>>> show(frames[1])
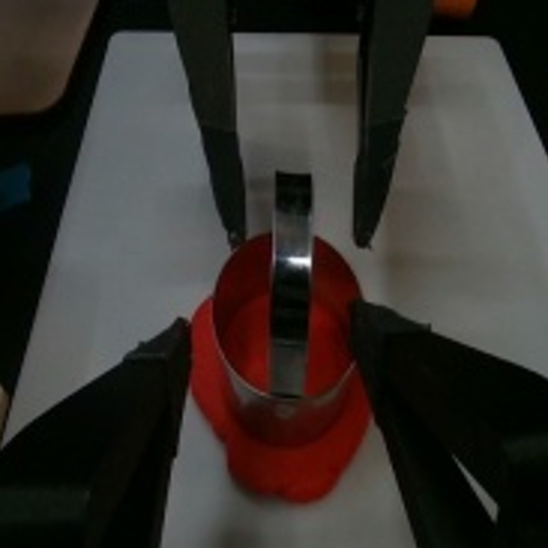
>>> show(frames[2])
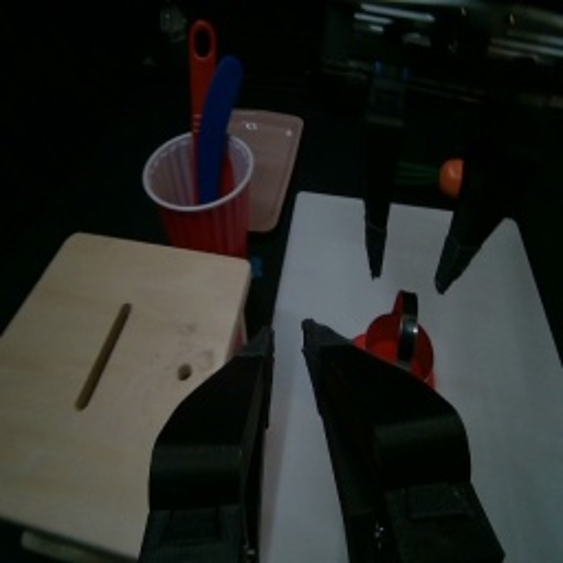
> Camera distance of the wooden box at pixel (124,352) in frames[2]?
The depth is 207 mm.
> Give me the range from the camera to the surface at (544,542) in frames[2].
Somewhere near 235 mm.
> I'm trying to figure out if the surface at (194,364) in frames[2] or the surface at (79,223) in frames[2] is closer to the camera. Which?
The surface at (194,364) in frames[2].
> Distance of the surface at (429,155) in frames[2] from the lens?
483 mm or so.
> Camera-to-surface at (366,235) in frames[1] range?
The depth is 183 mm.
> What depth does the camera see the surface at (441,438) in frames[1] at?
Close to 94 mm.
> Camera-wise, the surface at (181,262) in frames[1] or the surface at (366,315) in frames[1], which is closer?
The surface at (366,315) in frames[1].
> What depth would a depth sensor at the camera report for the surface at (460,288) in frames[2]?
Maybe 352 mm.
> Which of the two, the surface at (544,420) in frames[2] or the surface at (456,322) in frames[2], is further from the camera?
The surface at (456,322) in frames[2] is further.
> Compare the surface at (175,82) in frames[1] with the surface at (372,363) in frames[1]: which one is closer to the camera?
That would be the surface at (372,363) in frames[1].
